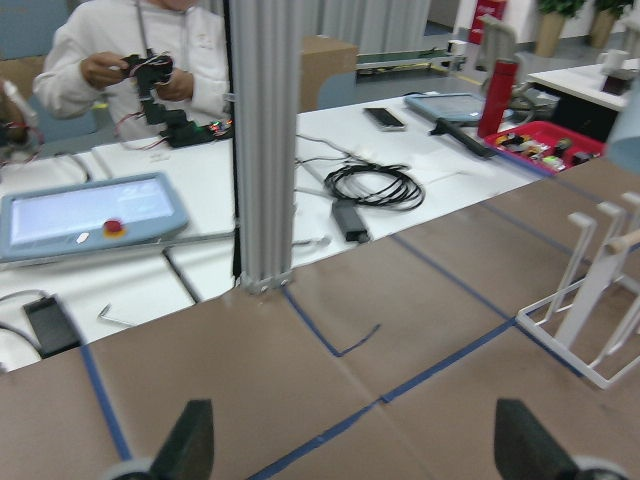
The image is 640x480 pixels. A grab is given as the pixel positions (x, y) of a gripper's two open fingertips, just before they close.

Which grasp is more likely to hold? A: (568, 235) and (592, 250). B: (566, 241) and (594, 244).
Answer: B

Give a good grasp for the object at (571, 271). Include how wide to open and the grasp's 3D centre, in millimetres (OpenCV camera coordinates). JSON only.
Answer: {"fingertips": [[553, 221], [601, 255]], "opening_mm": 75, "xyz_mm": [313, -5, 571]}

